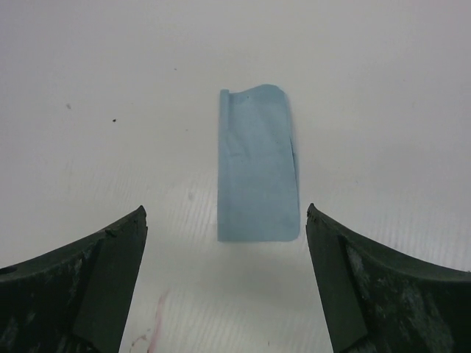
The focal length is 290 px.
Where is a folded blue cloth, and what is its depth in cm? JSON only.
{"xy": [257, 165], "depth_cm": 24.7}
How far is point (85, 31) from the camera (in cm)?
31.3
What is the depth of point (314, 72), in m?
0.254
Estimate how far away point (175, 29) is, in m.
0.290
